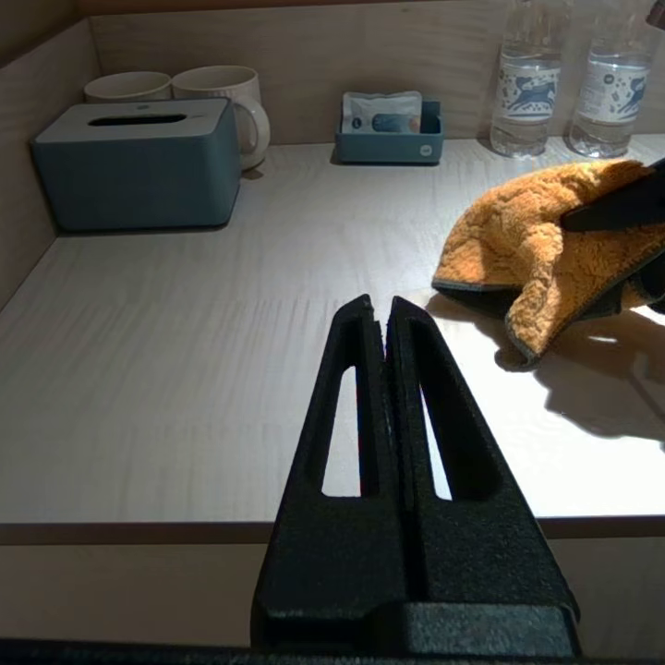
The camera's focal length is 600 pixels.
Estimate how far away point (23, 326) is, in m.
0.458
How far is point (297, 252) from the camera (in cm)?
52.4
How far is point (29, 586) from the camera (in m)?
0.350
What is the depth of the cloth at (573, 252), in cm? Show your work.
Physical size: about 14.9 cm
Edge pixels: (450, 296), (655, 224)
Apparent size = sqrt((655 - 450)^2 + (296 - 224)^2) = 217 px
Depth = focal length * physical size / apparent size = 600 * 14.9 / 217 = 41.2 cm
